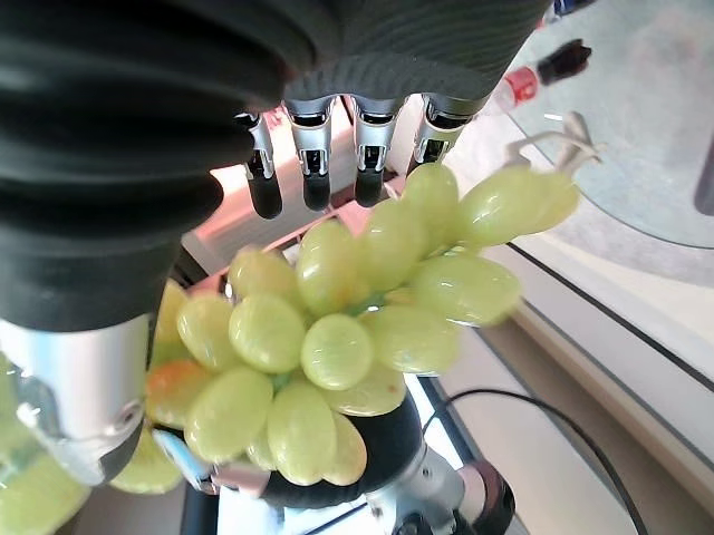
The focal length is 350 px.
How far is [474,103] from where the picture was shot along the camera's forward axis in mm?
90

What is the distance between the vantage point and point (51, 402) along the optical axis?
63 millimetres

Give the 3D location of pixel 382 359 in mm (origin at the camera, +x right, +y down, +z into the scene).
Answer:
(12, 21, 102)

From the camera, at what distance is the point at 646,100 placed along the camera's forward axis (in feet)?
1.83

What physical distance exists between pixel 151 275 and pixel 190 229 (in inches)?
0.41

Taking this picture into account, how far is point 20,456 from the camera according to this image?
0.353 ft

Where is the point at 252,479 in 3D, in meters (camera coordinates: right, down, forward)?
(-0.042, 0.090, 0.167)

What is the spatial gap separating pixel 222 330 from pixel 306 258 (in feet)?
0.13

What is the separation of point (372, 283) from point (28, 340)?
0.247 feet

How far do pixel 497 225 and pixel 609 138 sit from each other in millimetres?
761

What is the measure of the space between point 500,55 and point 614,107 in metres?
0.75

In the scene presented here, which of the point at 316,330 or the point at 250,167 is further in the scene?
the point at 250,167

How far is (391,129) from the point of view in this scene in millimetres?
146

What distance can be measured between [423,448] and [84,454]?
0.570ft

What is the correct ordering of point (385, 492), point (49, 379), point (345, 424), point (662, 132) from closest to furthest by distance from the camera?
point (49, 379) < point (345, 424) < point (385, 492) < point (662, 132)

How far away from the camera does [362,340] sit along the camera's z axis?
9.8 centimetres

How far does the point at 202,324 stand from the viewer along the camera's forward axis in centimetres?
11.4

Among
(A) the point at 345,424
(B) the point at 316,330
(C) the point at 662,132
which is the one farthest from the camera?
(C) the point at 662,132

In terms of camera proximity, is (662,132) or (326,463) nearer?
(326,463)

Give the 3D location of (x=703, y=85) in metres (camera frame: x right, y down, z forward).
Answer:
(0.489, -0.275, 0.469)

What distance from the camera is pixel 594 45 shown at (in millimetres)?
586

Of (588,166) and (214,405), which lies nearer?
(214,405)

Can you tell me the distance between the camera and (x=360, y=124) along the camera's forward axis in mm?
135
